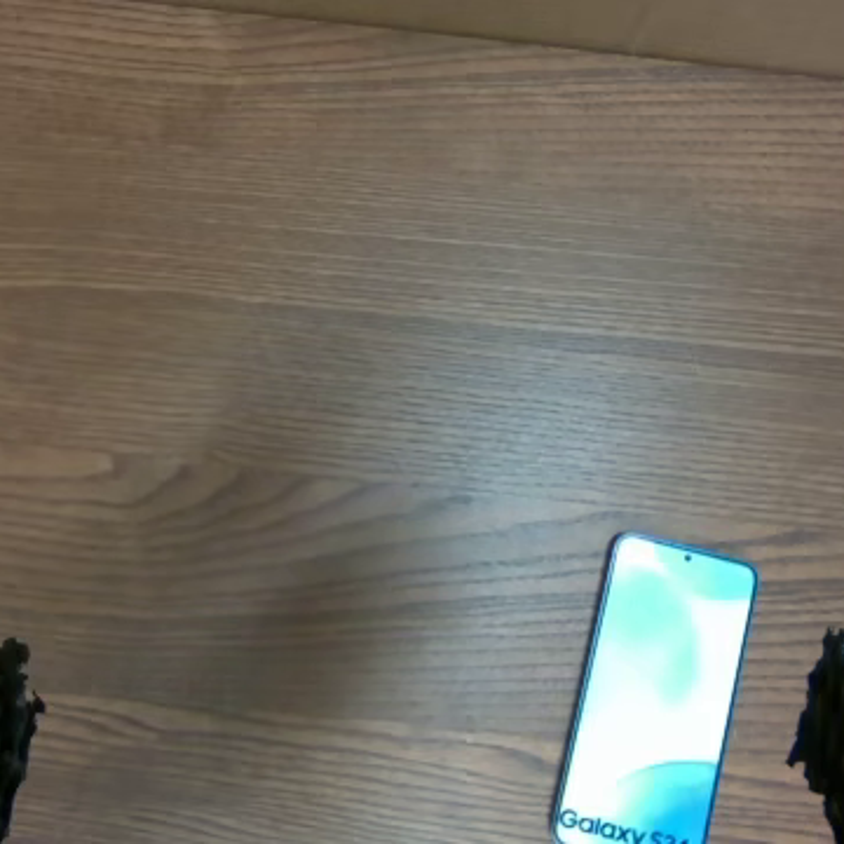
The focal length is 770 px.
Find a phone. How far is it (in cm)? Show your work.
Location: (638, 784)
Endpoints: (583, 685), (727, 717)
Span in the image = sqrt((727 - 583)^2 + (717 - 685)^2) = 148 px
True span ≈ 7.4 cm
Depth = focal length * true span / span in the image = 770 * 7.4 / 148 = 38.5 cm
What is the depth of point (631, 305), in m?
0.41
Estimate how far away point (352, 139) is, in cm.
41.8
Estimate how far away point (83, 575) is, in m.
0.39
